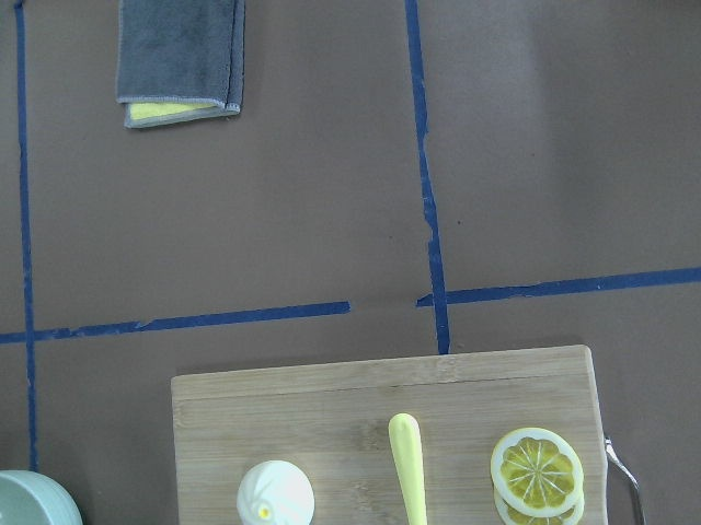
the surface at (x=213, y=280) z-depth ... 445 mm
depth at the surface at (x=227, y=26) ... 443 mm
the surface at (x=257, y=486) vs the surface at (x=150, y=372) farther ... the surface at (x=150, y=372)
3D dist the surface at (x=332, y=35) to the surface at (x=257, y=486) ... 367 mm
